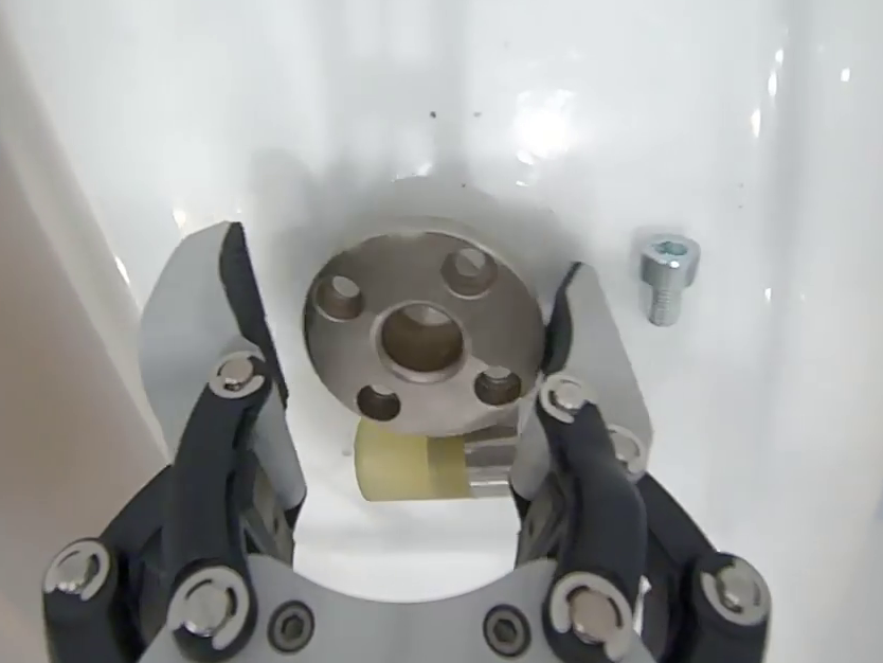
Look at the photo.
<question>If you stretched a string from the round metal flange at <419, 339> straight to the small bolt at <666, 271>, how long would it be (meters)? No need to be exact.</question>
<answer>roughly 0.06 m</answer>
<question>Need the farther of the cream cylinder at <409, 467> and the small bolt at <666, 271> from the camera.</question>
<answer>The cream cylinder sits farther back.</answer>
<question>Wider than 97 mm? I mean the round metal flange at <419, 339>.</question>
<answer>Nope.</answer>
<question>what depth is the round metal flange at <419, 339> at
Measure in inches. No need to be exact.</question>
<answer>Estimated at 5 in.</answer>
